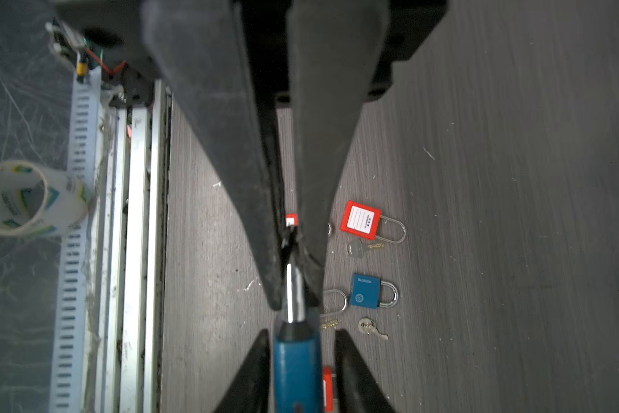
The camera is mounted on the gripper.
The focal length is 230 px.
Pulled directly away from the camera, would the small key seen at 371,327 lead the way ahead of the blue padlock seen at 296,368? yes
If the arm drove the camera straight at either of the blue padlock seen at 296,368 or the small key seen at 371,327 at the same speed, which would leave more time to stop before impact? the small key
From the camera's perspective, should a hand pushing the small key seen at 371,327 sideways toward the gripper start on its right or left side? right
